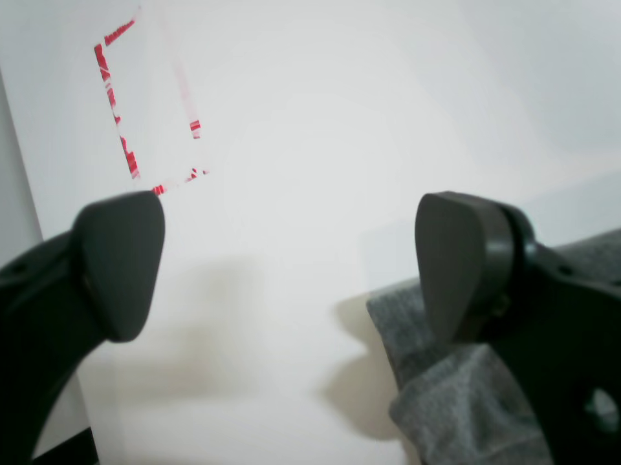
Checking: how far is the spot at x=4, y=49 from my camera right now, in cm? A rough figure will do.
39 centimeters.
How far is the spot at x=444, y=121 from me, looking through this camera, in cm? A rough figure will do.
21 centimeters.
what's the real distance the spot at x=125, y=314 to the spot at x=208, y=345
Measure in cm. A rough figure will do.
22 centimeters.
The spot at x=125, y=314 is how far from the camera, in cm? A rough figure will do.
8 centimeters.
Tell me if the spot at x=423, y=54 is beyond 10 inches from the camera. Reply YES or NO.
NO.
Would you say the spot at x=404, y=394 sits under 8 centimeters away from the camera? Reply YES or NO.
NO.
